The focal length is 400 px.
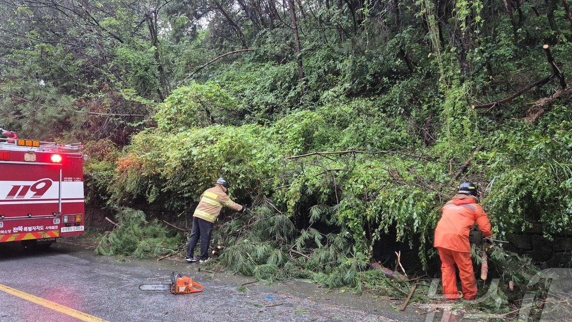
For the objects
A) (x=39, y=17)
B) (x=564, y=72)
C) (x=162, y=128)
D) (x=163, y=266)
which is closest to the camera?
(x=163, y=266)

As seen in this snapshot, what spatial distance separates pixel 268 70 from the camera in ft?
46.5

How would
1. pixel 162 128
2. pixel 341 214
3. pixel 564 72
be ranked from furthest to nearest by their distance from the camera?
pixel 162 128 → pixel 564 72 → pixel 341 214

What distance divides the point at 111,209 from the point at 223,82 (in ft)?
20.2

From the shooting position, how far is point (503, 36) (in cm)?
1151

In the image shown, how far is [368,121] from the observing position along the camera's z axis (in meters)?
9.90

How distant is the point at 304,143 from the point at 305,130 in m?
0.33

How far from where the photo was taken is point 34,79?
15.1 metres

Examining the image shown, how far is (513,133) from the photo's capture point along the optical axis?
7.36 meters

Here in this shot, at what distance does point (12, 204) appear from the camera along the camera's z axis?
26.5ft

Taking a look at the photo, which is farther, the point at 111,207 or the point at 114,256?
the point at 111,207

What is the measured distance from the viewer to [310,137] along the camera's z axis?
31.7ft

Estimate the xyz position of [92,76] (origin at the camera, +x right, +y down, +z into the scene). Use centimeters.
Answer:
(-764, -334, 1562)

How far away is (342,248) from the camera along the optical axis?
6560 millimetres

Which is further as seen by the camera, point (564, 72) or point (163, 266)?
point (564, 72)

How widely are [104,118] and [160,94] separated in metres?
2.11

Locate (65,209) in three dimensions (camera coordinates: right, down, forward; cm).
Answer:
(-496, 109, 892)

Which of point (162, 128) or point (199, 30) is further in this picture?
point (199, 30)

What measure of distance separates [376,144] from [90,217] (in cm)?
897

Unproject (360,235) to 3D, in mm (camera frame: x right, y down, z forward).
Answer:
(1169, 1166, 6235)

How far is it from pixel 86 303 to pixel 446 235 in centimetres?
458

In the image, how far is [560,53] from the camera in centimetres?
1004

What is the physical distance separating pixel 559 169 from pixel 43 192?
932 cm
